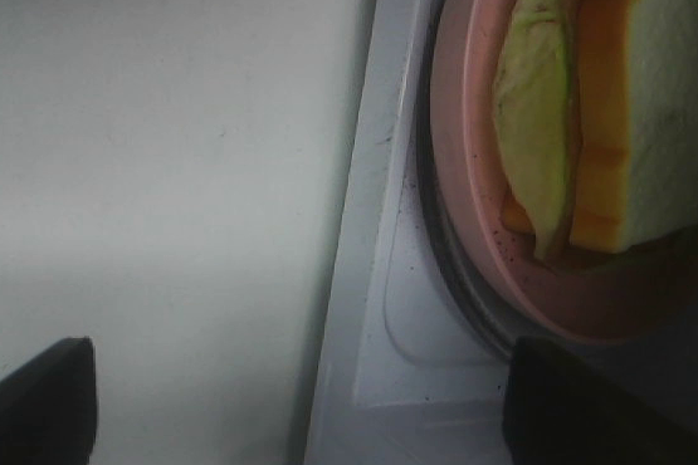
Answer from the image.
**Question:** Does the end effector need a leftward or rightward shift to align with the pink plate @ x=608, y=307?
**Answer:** Right.

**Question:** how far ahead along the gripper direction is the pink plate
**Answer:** 14.4 cm.

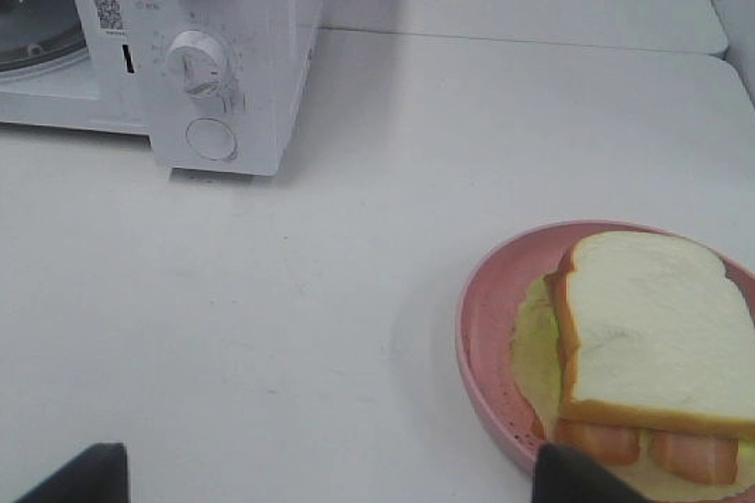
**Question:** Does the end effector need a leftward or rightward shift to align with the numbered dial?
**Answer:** Left.

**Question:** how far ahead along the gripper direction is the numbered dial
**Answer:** 36.2 cm.

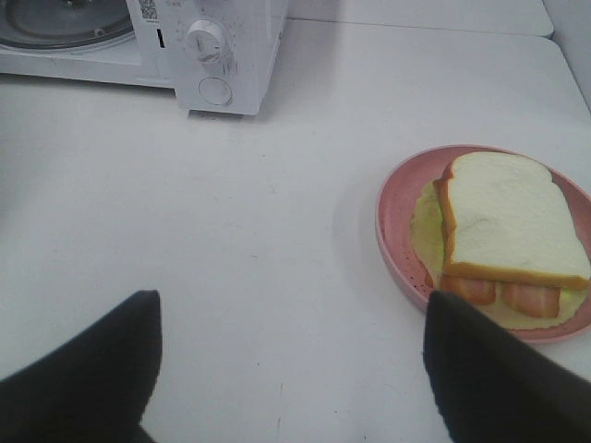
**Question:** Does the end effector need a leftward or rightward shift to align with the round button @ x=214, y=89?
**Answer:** Left.

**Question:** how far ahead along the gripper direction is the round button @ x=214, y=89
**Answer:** 41.3 cm.

